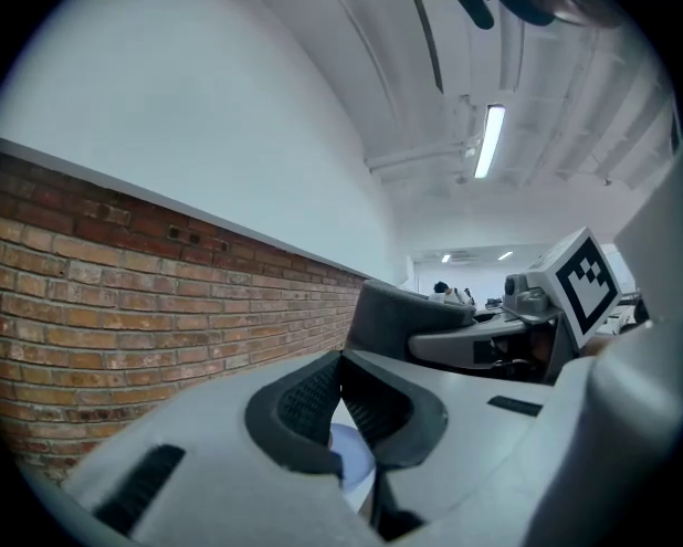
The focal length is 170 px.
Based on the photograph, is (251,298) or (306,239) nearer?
(251,298)

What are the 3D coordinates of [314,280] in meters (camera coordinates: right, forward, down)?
(-0.178, 1.089, 0.044)

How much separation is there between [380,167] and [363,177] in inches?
14.70

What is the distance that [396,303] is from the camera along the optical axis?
140mm

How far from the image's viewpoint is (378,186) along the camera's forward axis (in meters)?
2.23

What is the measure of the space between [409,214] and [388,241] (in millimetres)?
1148

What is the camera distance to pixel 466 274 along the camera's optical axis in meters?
4.31

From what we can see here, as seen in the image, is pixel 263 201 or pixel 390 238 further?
pixel 390 238

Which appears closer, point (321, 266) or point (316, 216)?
point (316, 216)

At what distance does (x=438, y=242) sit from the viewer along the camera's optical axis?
9.592 ft

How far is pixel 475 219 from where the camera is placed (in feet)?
8.56

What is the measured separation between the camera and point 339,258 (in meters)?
1.11

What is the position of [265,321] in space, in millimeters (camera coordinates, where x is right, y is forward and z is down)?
(-355, 734, 226)

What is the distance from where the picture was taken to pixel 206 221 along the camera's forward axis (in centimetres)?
45.7

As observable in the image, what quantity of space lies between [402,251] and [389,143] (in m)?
1.98

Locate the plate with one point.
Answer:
(349, 462)

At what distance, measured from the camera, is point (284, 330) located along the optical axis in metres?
0.83

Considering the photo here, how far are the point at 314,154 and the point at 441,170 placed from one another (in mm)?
2079
